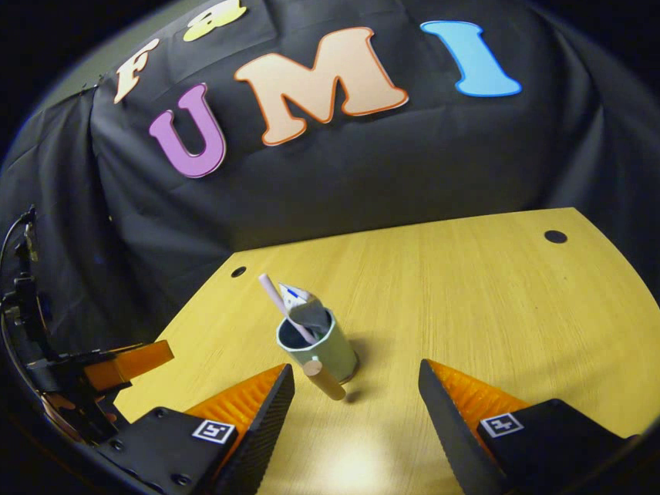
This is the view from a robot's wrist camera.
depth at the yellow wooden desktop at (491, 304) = 12.4 in
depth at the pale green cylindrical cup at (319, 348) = 9.8 in
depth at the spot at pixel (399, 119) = 18.6 in
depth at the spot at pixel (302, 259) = 26.2 in
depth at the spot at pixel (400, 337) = 13.1 in
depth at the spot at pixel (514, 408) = 2.4 in
